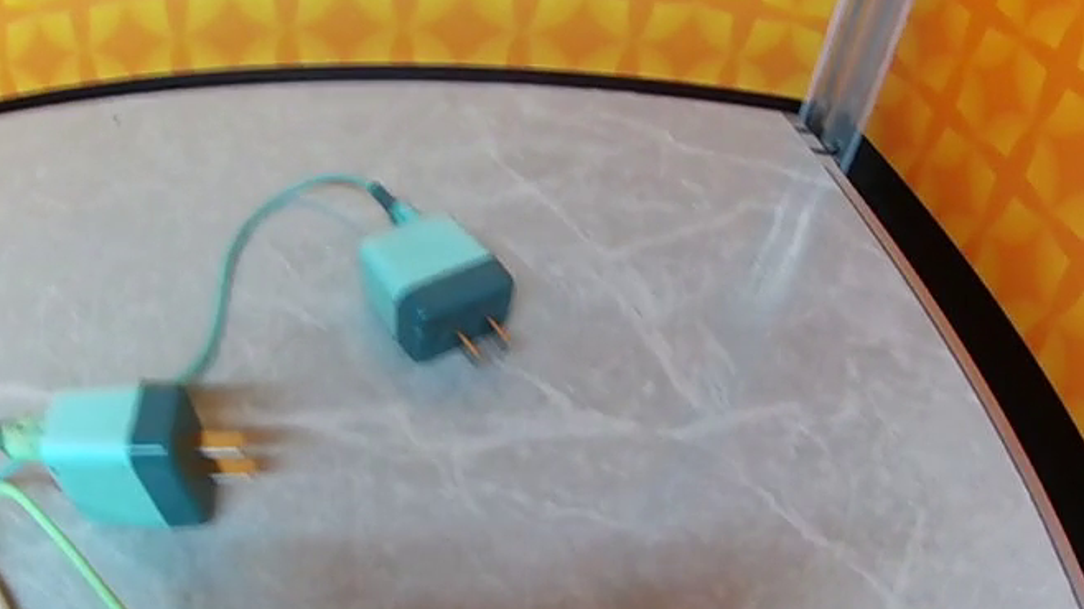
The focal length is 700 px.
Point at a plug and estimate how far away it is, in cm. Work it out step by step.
Position in the image: (439, 290)
Opposite edges: (378, 232), (483, 336)
Size in the image = sqrt((483 - 378)^2 + (336 - 232)^2) = 148 px
Physical size ≈ 4.8 cm
Depth = focal length * physical size / size in the image = 700 * 4.8 / 148 = 22.7 cm
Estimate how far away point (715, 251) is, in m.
0.28
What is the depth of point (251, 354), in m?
0.20
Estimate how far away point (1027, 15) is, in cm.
29.2
